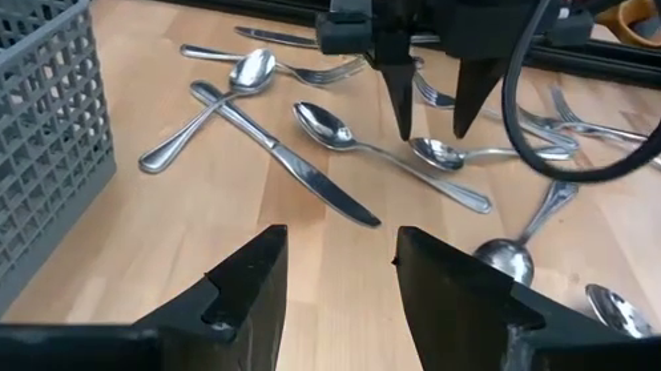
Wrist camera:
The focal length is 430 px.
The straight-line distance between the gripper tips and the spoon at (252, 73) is 31.9 cm.
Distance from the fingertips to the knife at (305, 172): 23.3 cm.
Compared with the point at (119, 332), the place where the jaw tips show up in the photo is higher.
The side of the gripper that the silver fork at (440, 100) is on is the right.
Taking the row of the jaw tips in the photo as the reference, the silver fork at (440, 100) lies above it.
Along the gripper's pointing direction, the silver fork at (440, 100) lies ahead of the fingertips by 34.0 cm.
